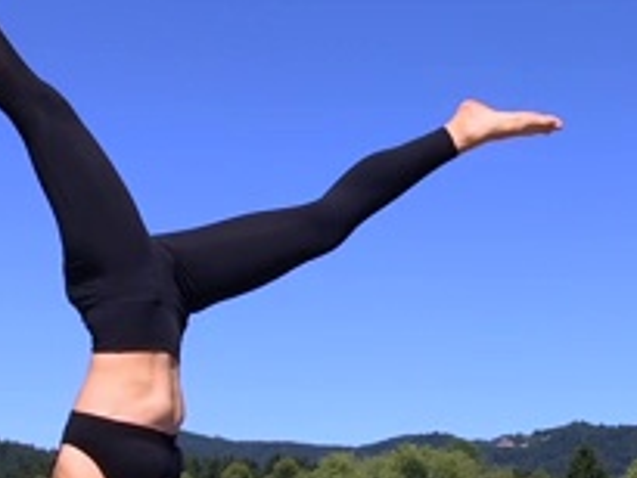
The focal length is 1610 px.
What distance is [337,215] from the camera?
714 centimetres

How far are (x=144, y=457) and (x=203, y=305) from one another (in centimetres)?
80

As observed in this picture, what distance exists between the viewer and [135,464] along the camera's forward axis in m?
6.42

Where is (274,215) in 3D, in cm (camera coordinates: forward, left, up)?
(710, 19, 10)

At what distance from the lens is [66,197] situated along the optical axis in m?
6.63

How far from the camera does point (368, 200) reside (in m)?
7.29

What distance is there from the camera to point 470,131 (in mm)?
7599

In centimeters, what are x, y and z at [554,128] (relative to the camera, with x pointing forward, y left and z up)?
(793, -118, 55)

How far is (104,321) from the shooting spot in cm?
654

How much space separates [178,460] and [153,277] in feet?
2.55

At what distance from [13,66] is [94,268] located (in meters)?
0.90

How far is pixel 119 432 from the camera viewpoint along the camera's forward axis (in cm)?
642

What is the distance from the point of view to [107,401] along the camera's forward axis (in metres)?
6.44

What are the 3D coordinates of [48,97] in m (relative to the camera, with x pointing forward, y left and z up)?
(6.74, 1.12, 0.59)

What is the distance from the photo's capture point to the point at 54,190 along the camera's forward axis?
6651 millimetres

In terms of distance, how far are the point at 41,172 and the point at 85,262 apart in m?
0.42
